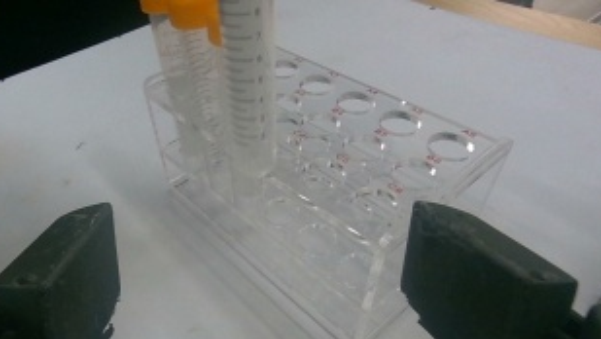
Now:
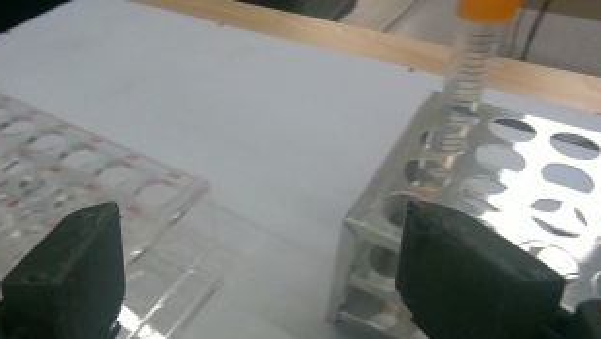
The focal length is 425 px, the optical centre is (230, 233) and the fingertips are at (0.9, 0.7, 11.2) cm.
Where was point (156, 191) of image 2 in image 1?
[450, 146]
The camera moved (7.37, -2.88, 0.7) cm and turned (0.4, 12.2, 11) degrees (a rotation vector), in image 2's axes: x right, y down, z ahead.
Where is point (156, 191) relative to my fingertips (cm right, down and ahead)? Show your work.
Match in image 1: (450, 146)
Lens distortion: small
Without the rotation = (450, 146) rotated by (-0.4, -12.2, -11) degrees = (327, 127)
Parallax in x = 327 - 156 = 171 px
Pixels from centre = 327 - 230 = 97 px
Depth = (focal length * move right - pixels from centre * move ahead) / parallax = (425 * 7.37 - 97 * 0.7) / 171 = (3132.25 - 67.9) / 171 = 3064.35 / 171 = 17.9 cm
Right of the camera = (x - centre x) * depth / focal length = (156 - 230) * 17.9 / 425 = -3.1 cm
Down from the camera = (y - centre y) * depth / focal length = (191 - 233) * 17.9 / 425 = -1.8 cm
From the fingertips = (right, down, depth) - fingertips = (-3.1, -1.8, 17.9) - (0.9, 0.7, 11.2) = (-4.0, -2.5, 6.7) cm
If I closed now, would that point be between the fingertips? no
